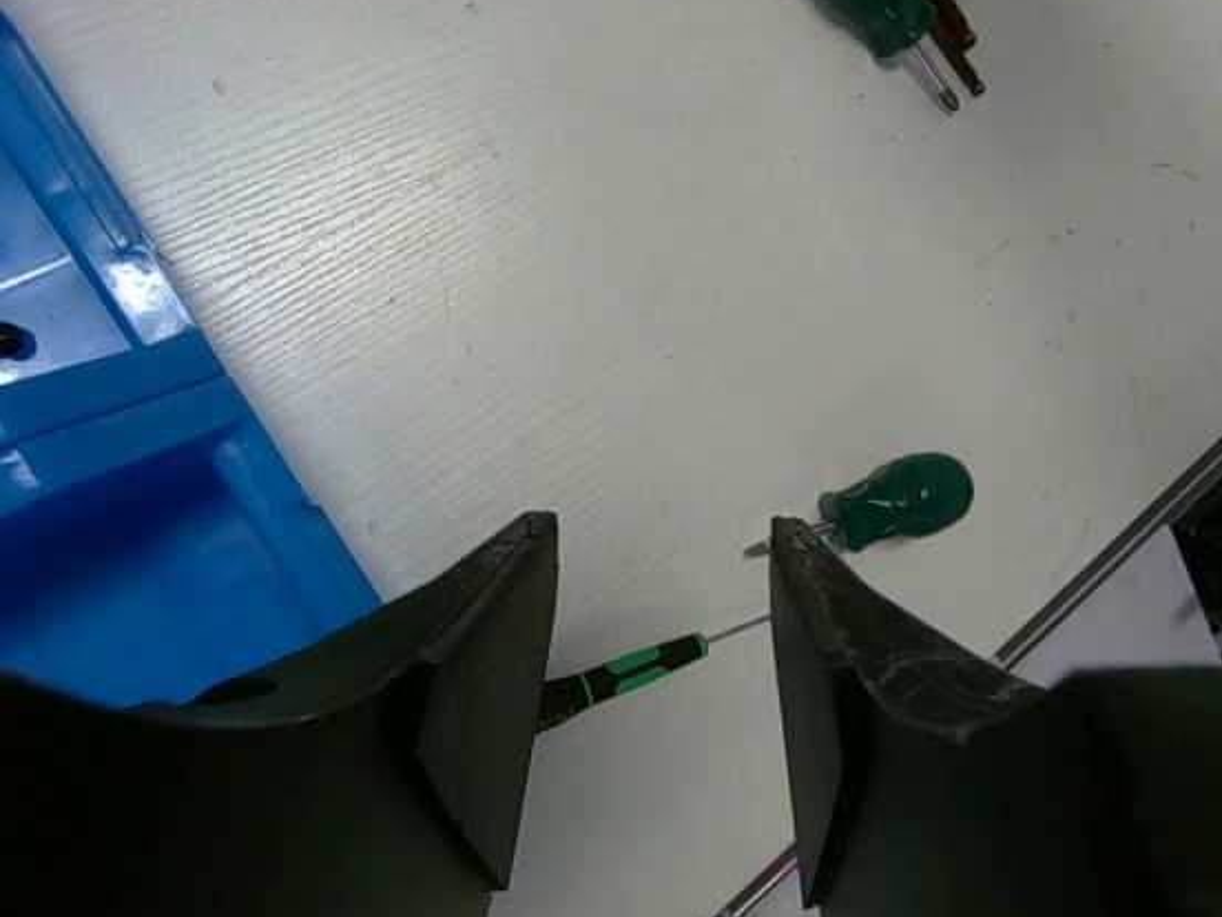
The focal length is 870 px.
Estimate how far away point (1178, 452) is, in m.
0.449
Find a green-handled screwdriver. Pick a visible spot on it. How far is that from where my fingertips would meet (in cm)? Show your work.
Where the fingertips would meet: pixel (660, 536), depth ≈ 14.9 cm
Green-handled screwdriver: pixel (917, 495), depth ≈ 35.1 cm
Ahead = object depth − fingertip depth = 35.1 − 14.9 = 20.2 cm
Right of the fingertips ≈ 9.7 cm
Down from the fingertips ≈ 0.6 cm
Distance = √(ahead² + right² + down²) = √(20.2² + 9.7² + 0.6²) = 22.4 cm
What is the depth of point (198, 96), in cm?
27.5
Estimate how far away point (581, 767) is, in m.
0.323
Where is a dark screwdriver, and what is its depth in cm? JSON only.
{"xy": [572, 694], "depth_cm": 31.4}
